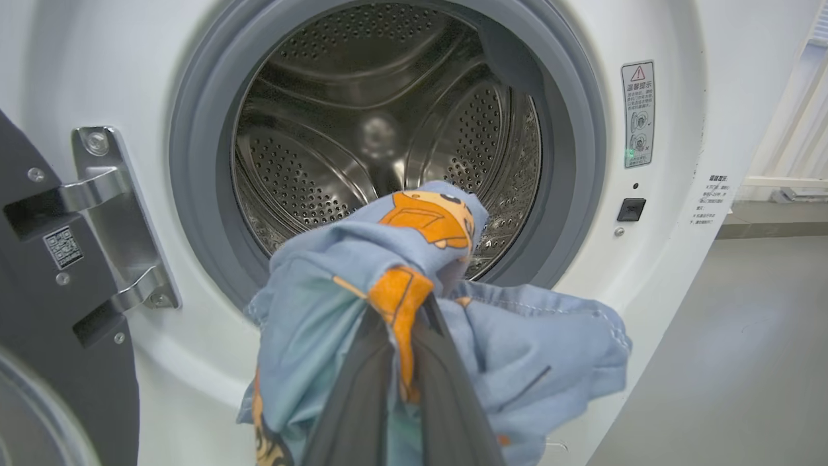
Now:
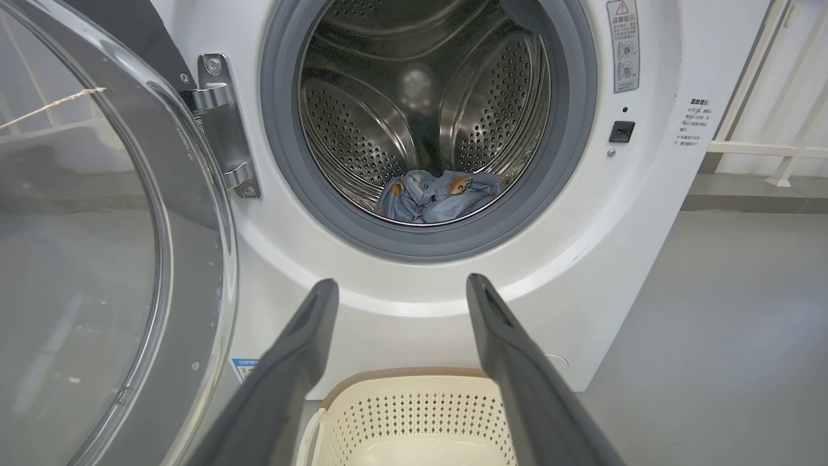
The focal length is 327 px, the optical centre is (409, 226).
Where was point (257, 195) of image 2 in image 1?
[173, 304]
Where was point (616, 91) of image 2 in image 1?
[626, 165]
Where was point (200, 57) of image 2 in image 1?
[75, 133]
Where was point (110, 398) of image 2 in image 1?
out of view
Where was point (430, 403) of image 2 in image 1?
out of view
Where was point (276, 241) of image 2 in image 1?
[205, 356]
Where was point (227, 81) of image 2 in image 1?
[117, 164]
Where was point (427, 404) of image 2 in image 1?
out of view
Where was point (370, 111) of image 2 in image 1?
[325, 161]
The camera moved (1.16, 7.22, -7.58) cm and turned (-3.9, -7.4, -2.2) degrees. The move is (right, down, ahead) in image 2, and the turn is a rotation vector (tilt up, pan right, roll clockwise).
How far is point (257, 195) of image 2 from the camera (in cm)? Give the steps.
Match in image 1: (173, 304)
Lens distortion: small
Without the rotation = (173, 304) rotated by (3.9, 7.4, 2.2) degrees = (232, 268)
Parallax in y = 268 - 195 = 73 px
Pixels from centre = 268 - 226 = 42 px
Depth = (focal length * move down - pixels from centre * move ahead) / parallax = (327 * 7.22 - 42 * (-7.58)) / 73 = (2360.94 - (-318.36)) / 73 = 2679.3 / 73 = 36.7 cm
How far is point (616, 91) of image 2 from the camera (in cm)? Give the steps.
Match in image 1: (626, 165)
Lens distortion: small
Without the rotation = (626, 165) rotated by (3.9, 7.4, 2.2) degrees = (700, 144)
Parallax in x = 700 - 616 = 84 px
Pixels from centre = 700 - 409 = 291 px
Depth = (focal length * move right - pixels from centre * move ahead) / parallax = (327 * 1.16 - 291 * (-7.58)) / 84 = (379.32 - (-2205.78)) / 84 = 2585.1 / 84 = 30.8 cm
